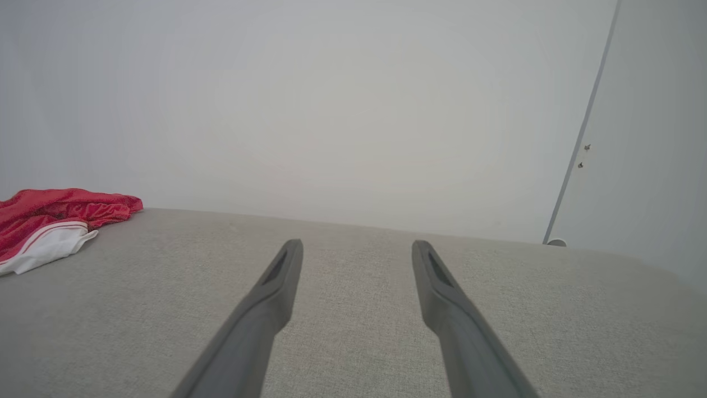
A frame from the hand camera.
### Please report the distance between the lens and the garment at pixel (46, 228). Measure in cm. Round it. Say it as you would aloud.
Forty-two centimetres.

### How far off is point (47, 205) from whoever took this picture? Measure in cm. Round it. Say it as you would aloud.
Forty-four centimetres.

### I'd like the distance from the camera to point (367, 264). Measure in cm. Round it. Say it as you would aloud.
Thirty-seven centimetres.

### Estimate depth: point (534, 68). Measure in cm. Round it. Say it as you would aloud.
Forty-eight centimetres.

### between point (51, 348) and point (629, 29) which is further from camera
Point (629, 29).

### What is the distance between the camera and point (533, 122)? Measure in cm. Round it. Say it as you would aloud.
Fifty-one centimetres.

